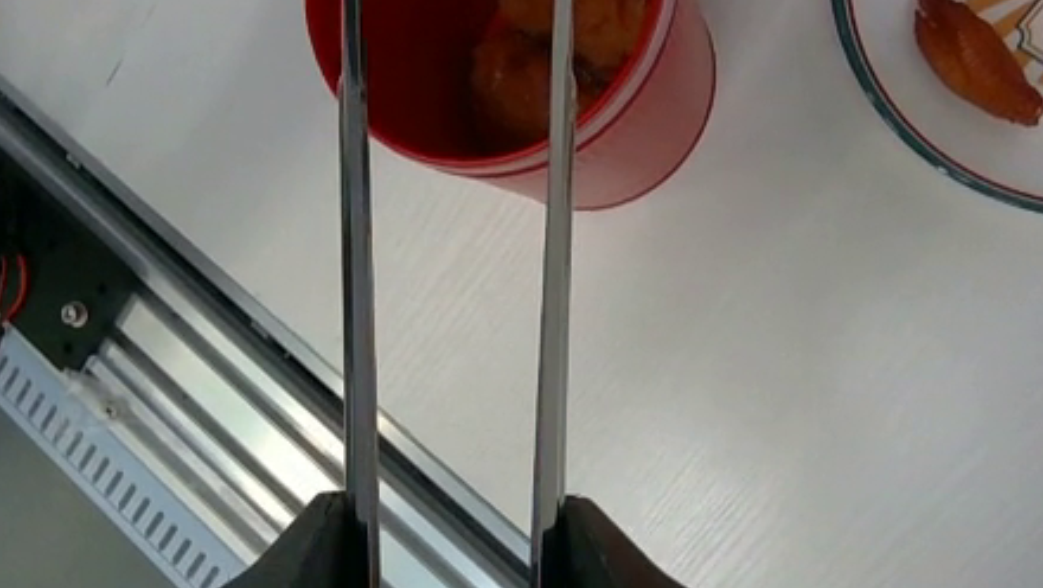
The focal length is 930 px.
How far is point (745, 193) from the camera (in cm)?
38.0
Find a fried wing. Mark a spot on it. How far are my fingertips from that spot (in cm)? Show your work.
Where the fingertips would meet: at (455, 511), depth ≈ 14.9 cm
Fried wing: at (961, 46), depth ≈ 32.7 cm
Ahead = object depth - fingertip depth = 32.7 - 14.9 = 17.8 cm
Right of the fingertips ≈ 17.7 cm
Down from the fingertips ≈ -14.1 cm
Straight-line distance = √(ahead² + right² + down²) = √(17.8² + 17.7² + (-14.1)²) = 28.8 cm
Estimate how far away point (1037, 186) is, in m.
0.33
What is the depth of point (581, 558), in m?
0.12
